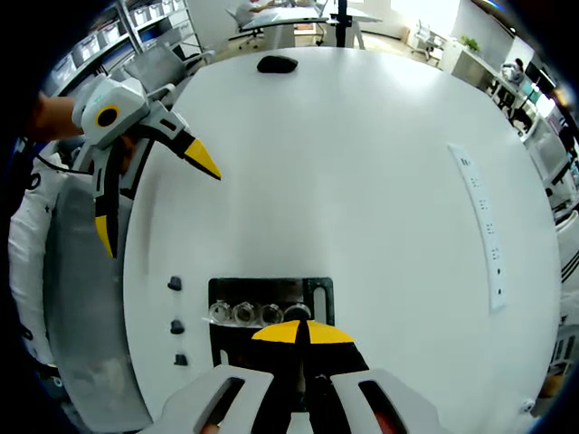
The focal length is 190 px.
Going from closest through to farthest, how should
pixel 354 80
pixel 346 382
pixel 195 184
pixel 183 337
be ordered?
pixel 346 382 < pixel 183 337 < pixel 195 184 < pixel 354 80

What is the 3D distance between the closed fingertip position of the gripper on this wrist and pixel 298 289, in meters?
0.03

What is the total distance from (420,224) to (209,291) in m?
0.26

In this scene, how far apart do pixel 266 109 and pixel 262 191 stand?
0.538 ft

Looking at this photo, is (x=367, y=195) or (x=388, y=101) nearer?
(x=367, y=195)

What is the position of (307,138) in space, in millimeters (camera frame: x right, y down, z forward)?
(12, -129, 249)

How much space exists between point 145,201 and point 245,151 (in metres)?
0.19

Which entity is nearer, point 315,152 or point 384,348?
point 384,348

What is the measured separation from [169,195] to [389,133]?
350mm

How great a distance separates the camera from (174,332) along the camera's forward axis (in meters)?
0.17

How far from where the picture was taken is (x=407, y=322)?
0.570 feet

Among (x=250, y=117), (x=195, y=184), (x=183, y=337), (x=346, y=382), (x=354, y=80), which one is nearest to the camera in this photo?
(x=346, y=382)

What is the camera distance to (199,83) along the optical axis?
1.107 ft

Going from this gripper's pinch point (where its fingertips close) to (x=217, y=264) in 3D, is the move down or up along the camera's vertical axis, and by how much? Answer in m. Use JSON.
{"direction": "up", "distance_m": 0.023}

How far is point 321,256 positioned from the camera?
0.20 m

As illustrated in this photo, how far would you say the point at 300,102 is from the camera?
0.910 ft

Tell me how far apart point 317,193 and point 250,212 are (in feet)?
0.27

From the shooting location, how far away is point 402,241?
0.661ft

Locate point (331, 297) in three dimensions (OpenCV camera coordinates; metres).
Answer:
(0.034, 0.068, 0.186)

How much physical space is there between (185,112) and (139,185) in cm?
18.3

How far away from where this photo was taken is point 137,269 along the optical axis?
20.4 cm

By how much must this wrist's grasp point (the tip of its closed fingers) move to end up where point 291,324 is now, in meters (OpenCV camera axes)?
(-0.008, -0.008, -0.025)

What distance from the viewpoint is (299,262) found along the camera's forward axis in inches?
7.89

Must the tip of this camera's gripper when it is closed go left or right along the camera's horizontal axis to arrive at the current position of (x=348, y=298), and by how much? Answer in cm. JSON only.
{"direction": "right", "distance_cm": 4.8}

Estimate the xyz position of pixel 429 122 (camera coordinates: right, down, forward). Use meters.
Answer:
(0.252, -0.208, 0.263)

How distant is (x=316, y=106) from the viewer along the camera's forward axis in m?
0.27

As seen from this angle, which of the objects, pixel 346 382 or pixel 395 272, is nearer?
pixel 346 382
